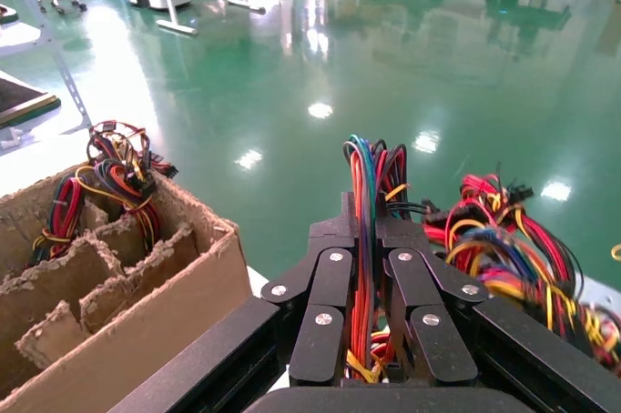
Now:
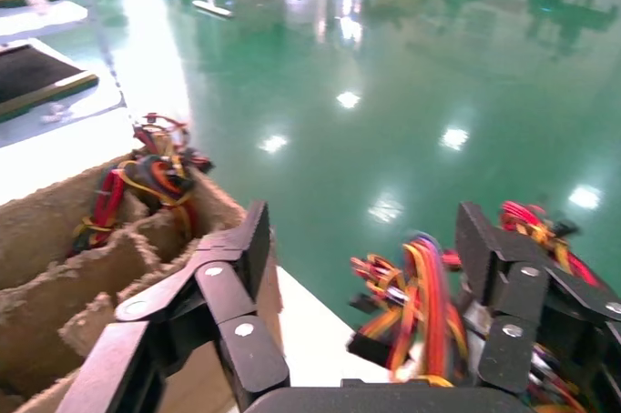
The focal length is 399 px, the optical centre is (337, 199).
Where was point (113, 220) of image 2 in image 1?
[72, 230]
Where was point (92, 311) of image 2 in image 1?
[51, 321]
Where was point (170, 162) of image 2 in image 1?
[129, 166]
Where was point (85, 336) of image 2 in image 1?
[43, 347]
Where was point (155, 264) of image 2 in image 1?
[117, 268]
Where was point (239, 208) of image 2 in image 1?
[202, 206]
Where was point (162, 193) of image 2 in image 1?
[122, 197]
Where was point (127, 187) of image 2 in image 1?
[85, 195]
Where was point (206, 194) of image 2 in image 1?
[168, 195]
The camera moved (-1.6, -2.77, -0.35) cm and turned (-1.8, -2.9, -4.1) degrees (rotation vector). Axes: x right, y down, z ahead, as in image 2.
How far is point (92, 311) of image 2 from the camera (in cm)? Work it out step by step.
Match in image 1: (51, 321)
Lens distortion: small
Without the rotation = (51, 321) rotated by (1.8, 2.9, 4.1) degrees = (76, 284)
Disparity in y = 284 - 311 = -27 px
Pixels from centre = 284 - 199 = 85 px
Depth = (focal length × move down - pixels from centre × move ahead) / disparity = (399 × (-2.77) - 85 × (-0.35)) / (-27) = (-1105.23 - (-29.75)) / (-27) = -1075.48 / (-27) = 39.8 cm
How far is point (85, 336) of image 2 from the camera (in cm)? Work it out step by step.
Match in image 1: (43, 347)
Lens distortion: small
Without the rotation = (43, 347) rotated by (1.8, 2.9, 4.1) degrees = (67, 308)
Disparity in y = 308 - 336 = -28 px
Pixels from centre = 308 - 199 = 109 px
Depth = (focal length × move down - pixels from centre × move ahead) / disparity = (399 × (-2.77) - 109 × (-0.35)) / (-28) = (-1105.23 - (-38.15)) / (-28) = -1067.08 / (-28) = 38.1 cm
